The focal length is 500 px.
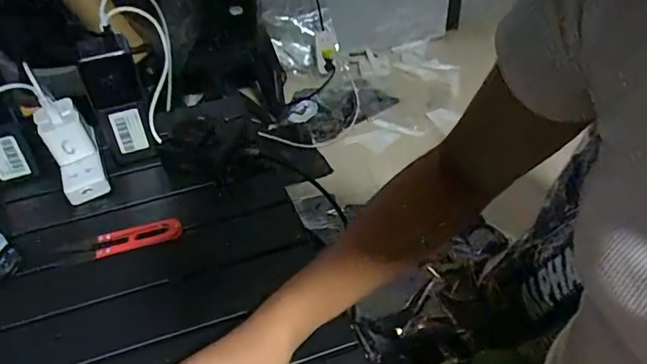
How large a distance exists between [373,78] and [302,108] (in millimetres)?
293

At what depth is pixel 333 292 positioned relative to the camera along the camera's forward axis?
0.357 metres

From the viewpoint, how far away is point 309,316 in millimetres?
345

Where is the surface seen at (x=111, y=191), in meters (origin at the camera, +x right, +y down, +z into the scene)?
(-0.223, 0.010, 0.523)

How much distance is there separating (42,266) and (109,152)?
151 mm

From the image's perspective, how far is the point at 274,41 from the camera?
149.3 cm

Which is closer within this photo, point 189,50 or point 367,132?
point 189,50

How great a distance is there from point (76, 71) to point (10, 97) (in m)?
0.071

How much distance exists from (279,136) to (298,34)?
41.0 cm

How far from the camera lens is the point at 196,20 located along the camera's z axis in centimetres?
108.7

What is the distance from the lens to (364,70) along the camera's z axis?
1547mm

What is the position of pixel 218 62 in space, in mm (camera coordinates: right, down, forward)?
(-270, -310, 1298)

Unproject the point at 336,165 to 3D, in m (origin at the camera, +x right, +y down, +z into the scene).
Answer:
(0.031, -0.040, 1.242)

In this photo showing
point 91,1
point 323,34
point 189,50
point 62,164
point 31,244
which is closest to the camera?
point 31,244

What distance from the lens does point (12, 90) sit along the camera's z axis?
0.482 m

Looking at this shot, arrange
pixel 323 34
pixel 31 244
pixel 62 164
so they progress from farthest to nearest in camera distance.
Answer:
pixel 323 34 > pixel 62 164 > pixel 31 244

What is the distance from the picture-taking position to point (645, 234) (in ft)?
0.722

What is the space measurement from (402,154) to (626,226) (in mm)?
1066

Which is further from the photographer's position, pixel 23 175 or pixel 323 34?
pixel 323 34

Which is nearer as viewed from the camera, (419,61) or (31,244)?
(31,244)

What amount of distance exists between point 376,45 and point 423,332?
1.121 m

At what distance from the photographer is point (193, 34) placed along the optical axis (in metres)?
1.128

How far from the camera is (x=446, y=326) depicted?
2.346 feet
